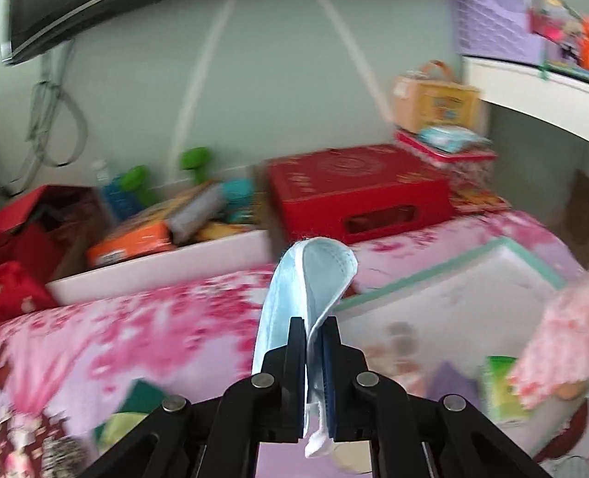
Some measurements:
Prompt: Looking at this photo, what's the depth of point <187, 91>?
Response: Approx. 54.7 centimetres

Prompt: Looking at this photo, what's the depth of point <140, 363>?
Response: Approx. 27.3 centimetres

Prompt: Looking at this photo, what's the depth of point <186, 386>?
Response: Approx. 25.0 centimetres

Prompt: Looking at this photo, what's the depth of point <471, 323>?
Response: Approx. 26.0 centimetres

